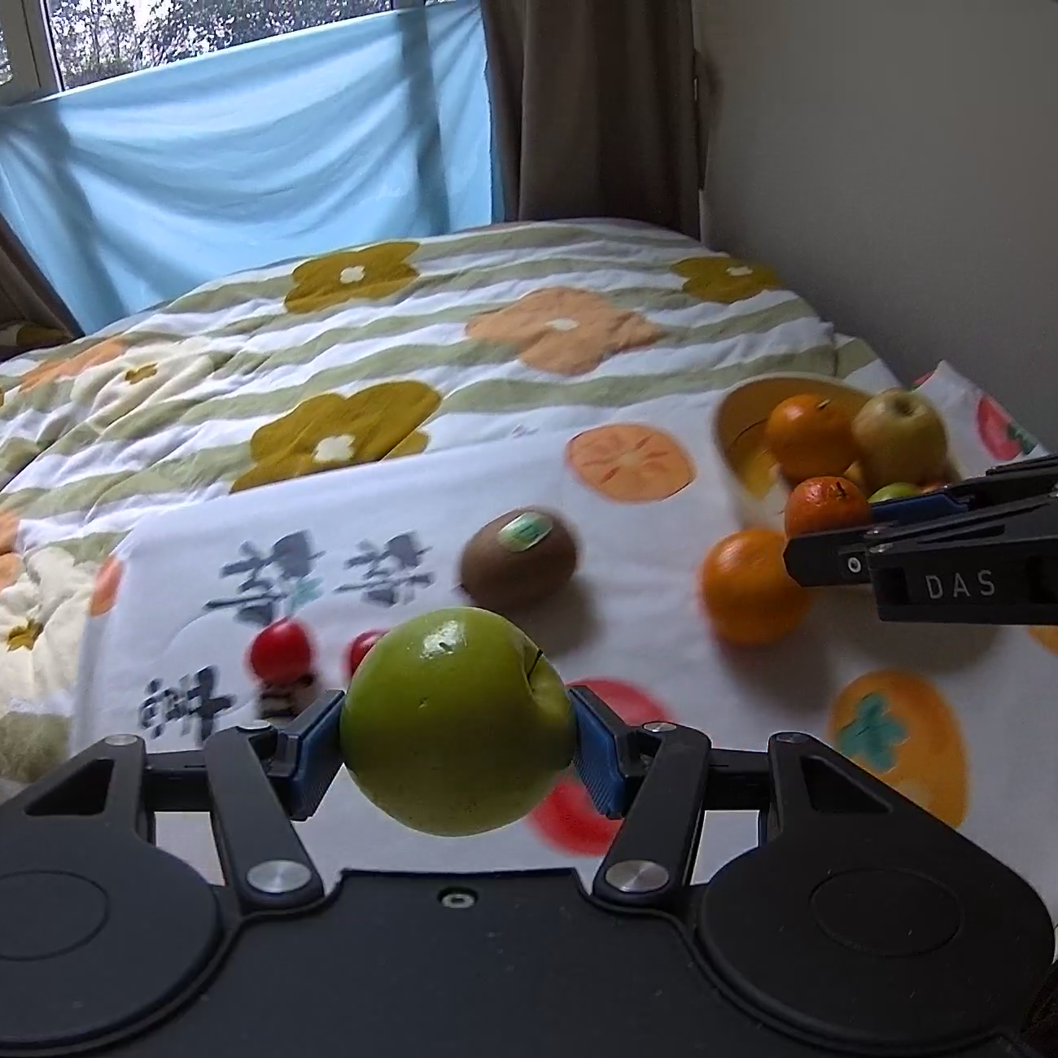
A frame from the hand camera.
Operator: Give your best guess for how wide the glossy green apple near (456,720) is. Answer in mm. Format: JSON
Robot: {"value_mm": 49}
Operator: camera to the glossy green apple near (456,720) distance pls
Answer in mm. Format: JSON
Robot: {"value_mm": 114}
